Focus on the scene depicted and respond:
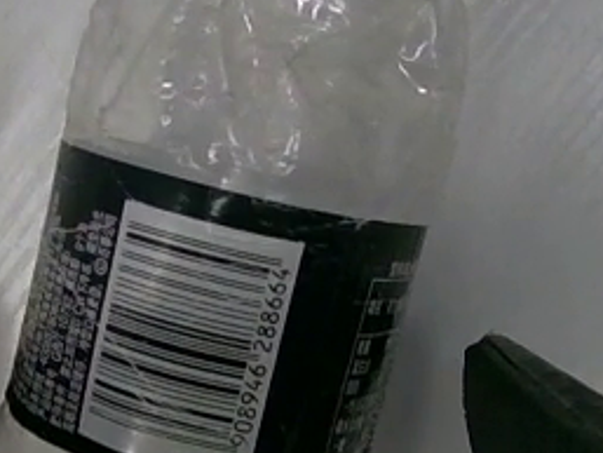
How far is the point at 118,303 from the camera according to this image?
121mm

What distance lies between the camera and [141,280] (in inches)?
4.73

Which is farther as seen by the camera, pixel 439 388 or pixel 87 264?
pixel 439 388

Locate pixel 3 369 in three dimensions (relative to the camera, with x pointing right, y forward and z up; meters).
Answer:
(-0.060, 0.182, -0.029)

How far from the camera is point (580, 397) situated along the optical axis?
0.113 meters

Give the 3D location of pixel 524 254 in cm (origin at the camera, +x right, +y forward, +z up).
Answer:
(4.1, 17.2, -0.5)

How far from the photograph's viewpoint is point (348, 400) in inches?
5.08

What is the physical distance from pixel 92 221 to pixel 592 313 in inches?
3.82

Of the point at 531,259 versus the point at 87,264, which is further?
the point at 531,259

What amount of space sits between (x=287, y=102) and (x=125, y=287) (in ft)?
0.106

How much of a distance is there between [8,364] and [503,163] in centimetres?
10.4

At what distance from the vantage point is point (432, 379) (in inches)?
6.93

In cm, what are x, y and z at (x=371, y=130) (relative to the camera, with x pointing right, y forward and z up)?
(0.9, 12.1, 1.2)

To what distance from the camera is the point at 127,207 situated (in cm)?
12.1

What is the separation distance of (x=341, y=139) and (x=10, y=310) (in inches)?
3.60

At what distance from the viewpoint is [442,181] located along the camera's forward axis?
167 millimetres

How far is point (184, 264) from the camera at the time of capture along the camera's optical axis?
11.9 cm

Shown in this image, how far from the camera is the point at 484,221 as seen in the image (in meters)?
0.171

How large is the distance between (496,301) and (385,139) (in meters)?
0.063
